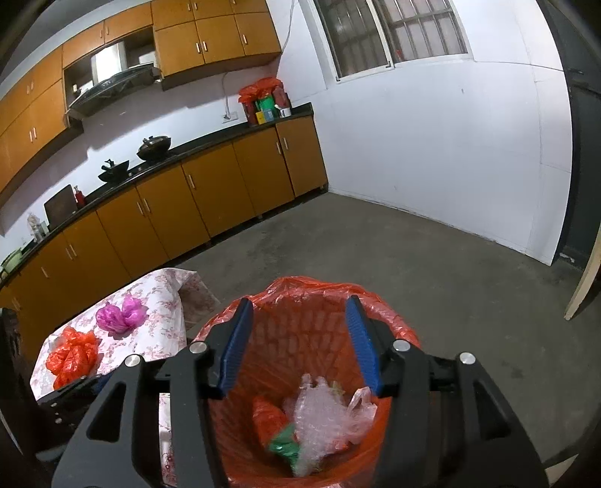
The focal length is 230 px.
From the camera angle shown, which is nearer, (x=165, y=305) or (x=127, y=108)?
(x=165, y=305)

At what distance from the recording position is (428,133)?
3.433 ft

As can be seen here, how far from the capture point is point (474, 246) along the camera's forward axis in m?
0.98

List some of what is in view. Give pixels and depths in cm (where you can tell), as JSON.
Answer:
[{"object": "crumpled orange plastic bag", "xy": [71, 355]}, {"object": "crumpled magenta plastic bag", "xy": [121, 317], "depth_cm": 30.7}, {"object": "orange scrap", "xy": [268, 417], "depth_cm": 27.5}, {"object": "pale thin bag", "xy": [362, 411]}, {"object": "crumpled clear plastic wrap", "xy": [319, 417]}, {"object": "small green wrapper", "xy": [283, 447]}]

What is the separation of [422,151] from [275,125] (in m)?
1.16

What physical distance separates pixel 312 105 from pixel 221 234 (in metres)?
1.37

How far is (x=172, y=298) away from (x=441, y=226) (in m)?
1.40

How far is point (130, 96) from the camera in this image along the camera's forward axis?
4.541 ft

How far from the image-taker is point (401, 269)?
1025mm

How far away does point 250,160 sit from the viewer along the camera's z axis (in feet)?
5.58

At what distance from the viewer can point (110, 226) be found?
4.209 feet

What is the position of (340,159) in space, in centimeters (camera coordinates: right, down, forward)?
(33.5, -70.6, 183.0)

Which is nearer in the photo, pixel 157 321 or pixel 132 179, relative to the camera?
pixel 157 321

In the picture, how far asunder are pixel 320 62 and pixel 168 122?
57.20 inches

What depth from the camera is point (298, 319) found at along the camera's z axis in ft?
1.09

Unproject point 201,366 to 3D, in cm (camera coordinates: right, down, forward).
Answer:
(-3.6, 4.5, 7.1)

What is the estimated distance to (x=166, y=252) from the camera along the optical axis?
1.59 metres

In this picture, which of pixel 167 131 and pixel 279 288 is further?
pixel 167 131
